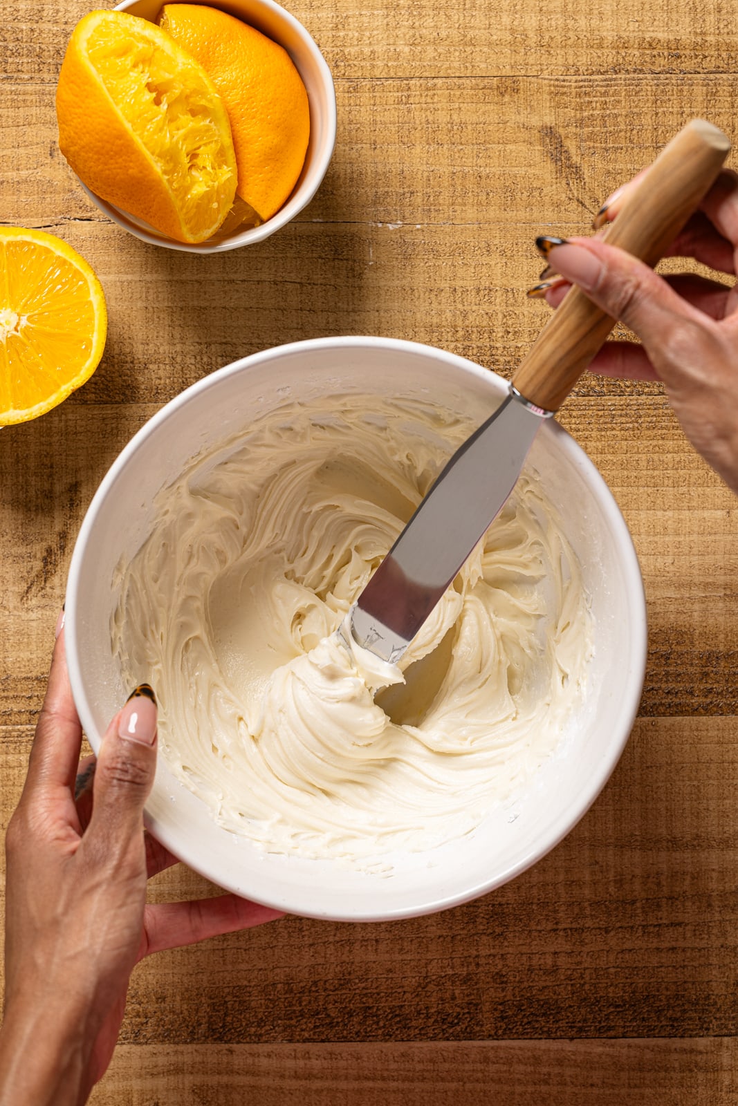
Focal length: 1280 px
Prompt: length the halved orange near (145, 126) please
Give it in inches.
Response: Approx. 3.8in.

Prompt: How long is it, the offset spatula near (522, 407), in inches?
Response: Approx. 8.5in.

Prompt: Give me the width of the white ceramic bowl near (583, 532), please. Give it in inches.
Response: Approx. 8.4in.

